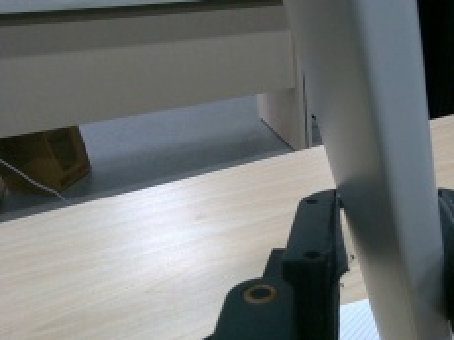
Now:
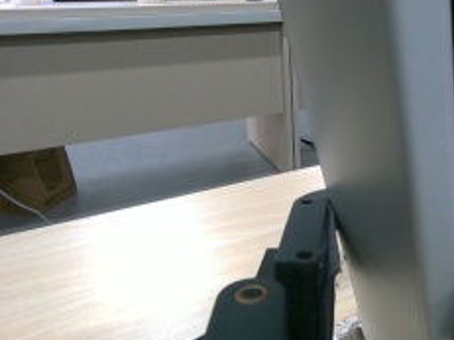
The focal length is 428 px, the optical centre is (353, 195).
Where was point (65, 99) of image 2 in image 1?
[77, 77]
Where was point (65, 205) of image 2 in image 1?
[81, 184]
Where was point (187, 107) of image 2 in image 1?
[198, 84]
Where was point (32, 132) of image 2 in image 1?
[45, 112]
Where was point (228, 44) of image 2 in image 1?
[238, 18]
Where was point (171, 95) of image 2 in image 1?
[182, 72]
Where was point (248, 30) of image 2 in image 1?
[258, 4]
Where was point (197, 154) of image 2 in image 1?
[208, 131]
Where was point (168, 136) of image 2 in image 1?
[178, 114]
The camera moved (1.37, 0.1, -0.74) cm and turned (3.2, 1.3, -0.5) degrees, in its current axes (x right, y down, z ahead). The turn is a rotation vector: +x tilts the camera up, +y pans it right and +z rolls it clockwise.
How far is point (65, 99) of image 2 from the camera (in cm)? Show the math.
In image 1: (77, 77)
Lens distortion: small
Without the rotation = (77, 77) rotated by (-3.2, -1.3, 0.5) degrees = (68, 98)
Parallax in x = 68 − 65 = 3 px, too small to triangulate
Estimated depth ≈ 135.6 cm
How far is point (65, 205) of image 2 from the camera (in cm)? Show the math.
In image 1: (81, 184)
Lens distortion: small
Without the rotation = (81, 184) rotated by (-3.2, -1.3, 0.5) degrees = (67, 205)
Parallax in x = 67 − 65 = 2 px, too small to triangulate
Estimated depth ≈ 171.9 cm
